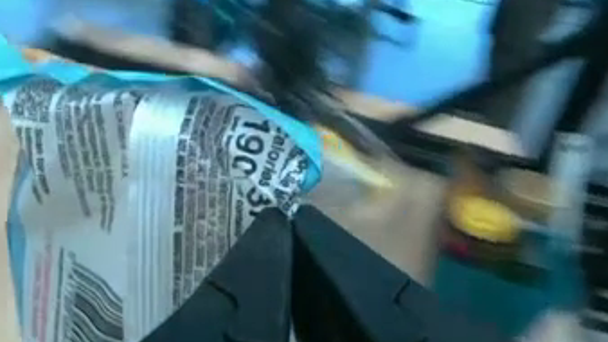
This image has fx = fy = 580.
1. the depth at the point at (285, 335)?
6.4 cm.
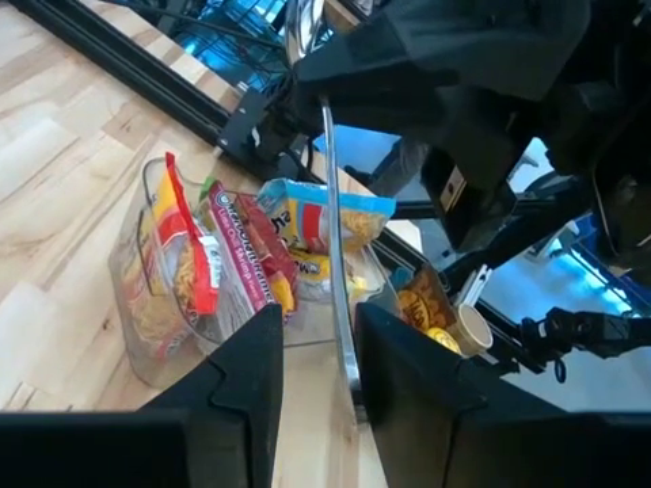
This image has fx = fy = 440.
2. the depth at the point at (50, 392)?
29.2 cm.
